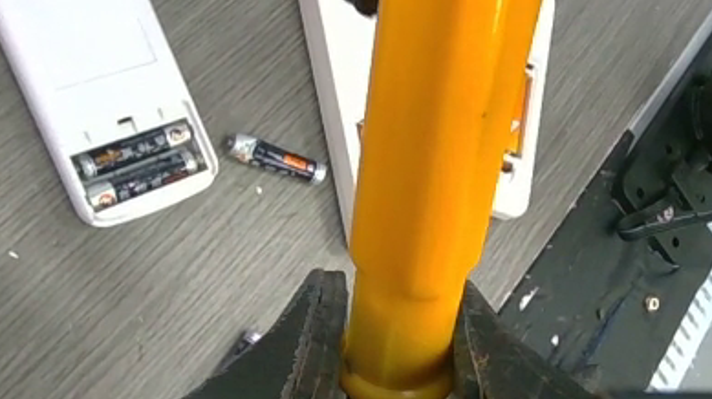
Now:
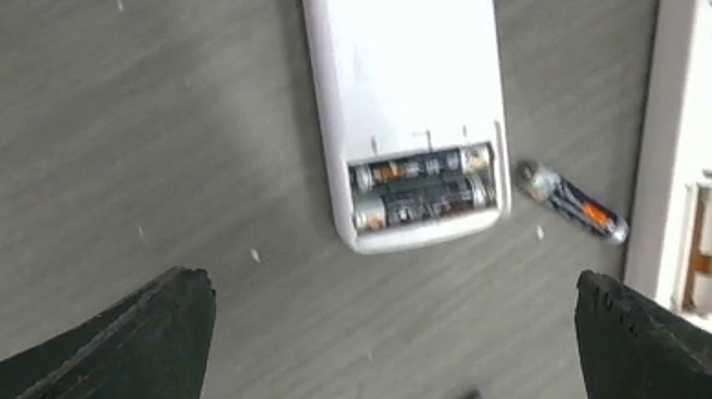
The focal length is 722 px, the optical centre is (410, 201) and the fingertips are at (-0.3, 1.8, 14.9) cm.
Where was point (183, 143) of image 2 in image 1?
out of view
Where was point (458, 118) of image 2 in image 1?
[151, 103]
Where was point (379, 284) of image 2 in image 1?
[130, 255]
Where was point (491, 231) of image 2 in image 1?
[214, 194]
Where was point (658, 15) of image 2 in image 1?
[299, 10]
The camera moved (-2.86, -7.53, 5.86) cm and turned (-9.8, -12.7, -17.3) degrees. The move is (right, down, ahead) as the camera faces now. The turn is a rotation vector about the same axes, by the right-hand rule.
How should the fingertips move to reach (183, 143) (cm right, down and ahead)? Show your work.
Same point in image 1: out of view, so can't triangulate
Depth by eye ≈ 20.0 cm
Right of the camera = (x − centre x) × depth / focal length = (183 − 410) × 20.0 / 722 = -6.3 cm
Down from the camera = (y − centre y) × depth / focal length = (143 − 201) × 20.0 / 722 = -1.6 cm
From the fingertips = (right, down, depth) − fingertips = (-6.3, -1.6, 20.0) − (-0.3, 1.8, 14.9) = (-6.0, -3.4, 5.1) cm
Is that point where the fingertips would close? no
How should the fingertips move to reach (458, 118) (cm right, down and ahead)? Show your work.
Same point in image 1: (151, 103)
Lens distortion: small
With the camera's turn undone = (151, 103) rotated by (9.8, 12.7, 17.3) degrees = (370, -68)
Parallax in y = -68 − 118 = -186 px
Pixels from centre = -68 − 201 = -269 px
Depth = (focal length × move down − pixels from centre × move ahead) / parallax = (722 × (-7.53) − (-269) × 5.86) / (-186) = (-5436.66 − (-1576.34)) / (-186) = -3860.32 / (-186) = 20.8 cm
Right of the camera = (x − centre x) × depth / focal length = (458 − 410) × 20.8 / 722 = 1.4 cm
Down from the camera = (y − centre y) × depth / focal length = (118 − 201) × 20.8 / 722 = -2.4 cm
From the fingertips = (right, down, depth) − fingertips = (1.4, -2.4, 20.8) − (-0.3, 1.8, 14.9) = (1.7, -4.2, 5.9) cm
Is that point where the fingertips would close? no
